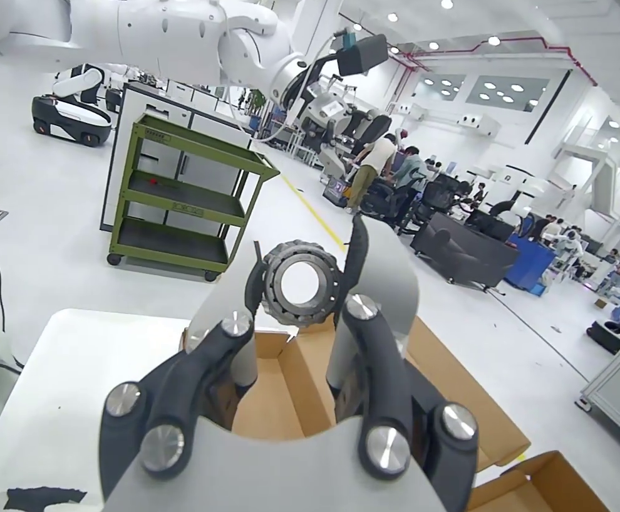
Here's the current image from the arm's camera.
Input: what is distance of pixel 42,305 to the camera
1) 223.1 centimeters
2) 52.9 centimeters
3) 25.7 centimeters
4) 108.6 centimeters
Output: 4) 108.6 centimeters
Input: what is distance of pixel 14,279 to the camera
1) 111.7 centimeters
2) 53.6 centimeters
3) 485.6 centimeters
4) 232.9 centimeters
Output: 1) 111.7 centimeters
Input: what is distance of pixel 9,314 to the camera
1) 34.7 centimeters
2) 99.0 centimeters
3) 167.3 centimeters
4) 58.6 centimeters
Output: 2) 99.0 centimeters
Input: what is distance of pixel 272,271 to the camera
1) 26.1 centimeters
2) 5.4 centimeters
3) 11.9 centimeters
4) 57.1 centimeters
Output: 3) 11.9 centimeters
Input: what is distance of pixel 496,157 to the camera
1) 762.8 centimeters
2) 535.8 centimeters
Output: 2) 535.8 centimeters
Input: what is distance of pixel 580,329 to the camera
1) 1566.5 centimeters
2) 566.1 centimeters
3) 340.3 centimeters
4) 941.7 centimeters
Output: 3) 340.3 centimeters
